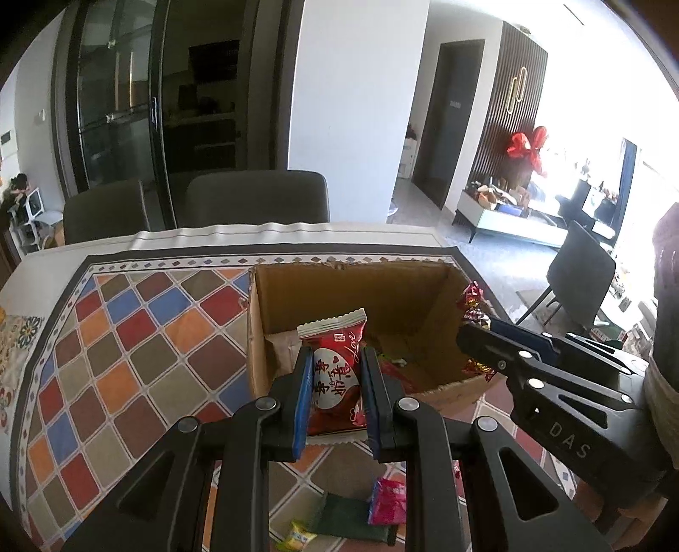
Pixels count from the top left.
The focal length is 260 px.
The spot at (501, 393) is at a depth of 32.6cm.
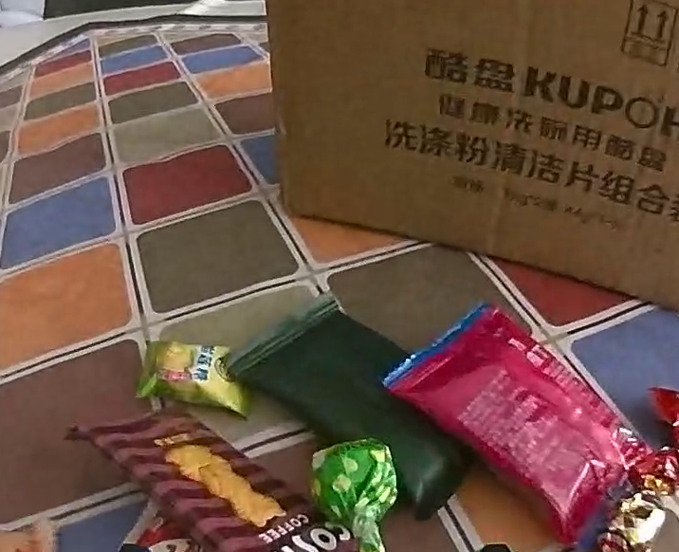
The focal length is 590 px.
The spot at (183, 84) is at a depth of 46.3cm.
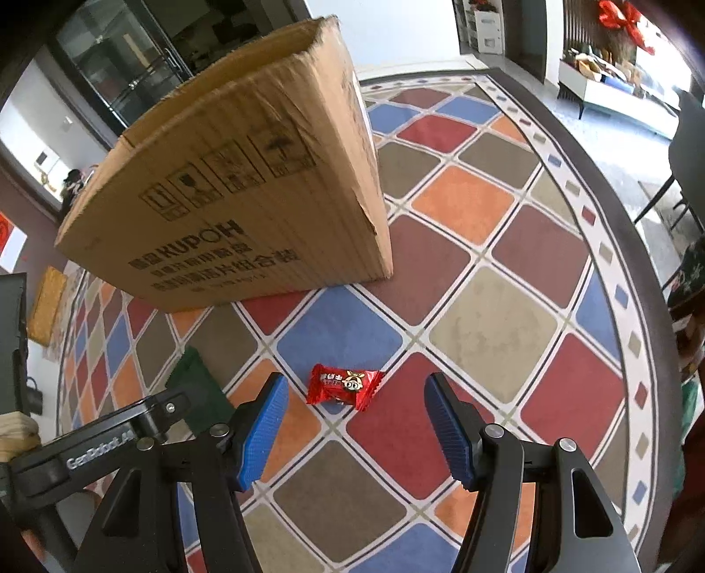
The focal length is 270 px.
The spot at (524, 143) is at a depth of 20.5cm.
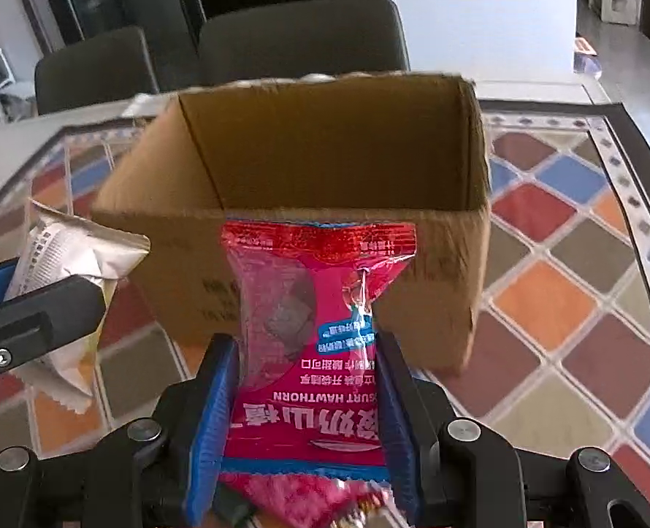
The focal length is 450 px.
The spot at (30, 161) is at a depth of 69.1cm.
